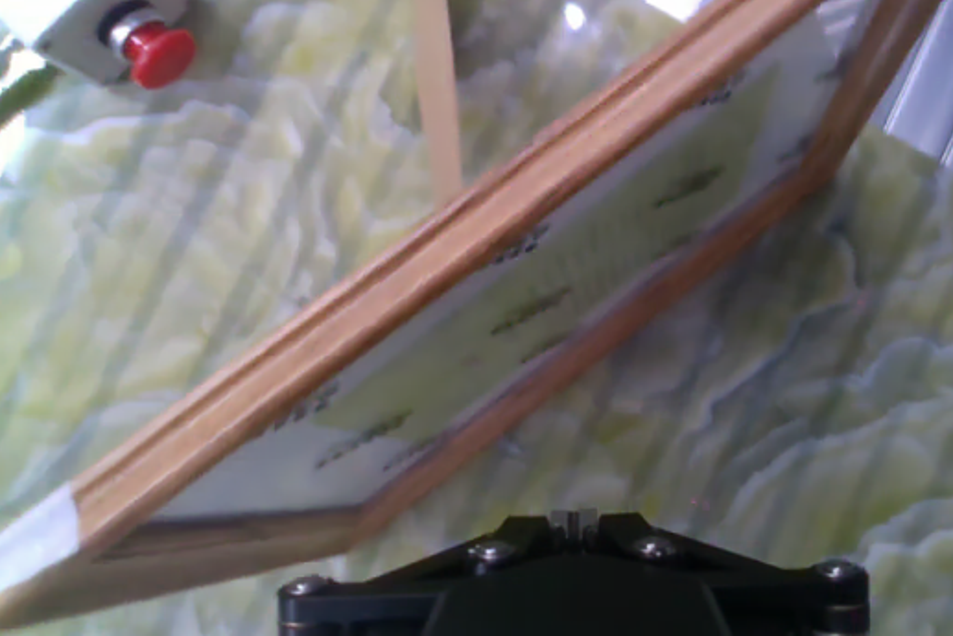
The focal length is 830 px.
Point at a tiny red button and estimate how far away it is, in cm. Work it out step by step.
Pixel: (161, 48)
Opposite edges: (132, 64), (193, 40)
Size in pixels = sqrt((193 - 132)**2 + (64 - 40)**2) = 66 px
True size ~ 3.0 cm
Depth = focal length * true size / size in pixels = 830 * 3.0 / 66 = 37.7 cm
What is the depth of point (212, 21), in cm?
43.9
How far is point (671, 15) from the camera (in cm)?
46.8
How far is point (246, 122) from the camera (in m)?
0.44
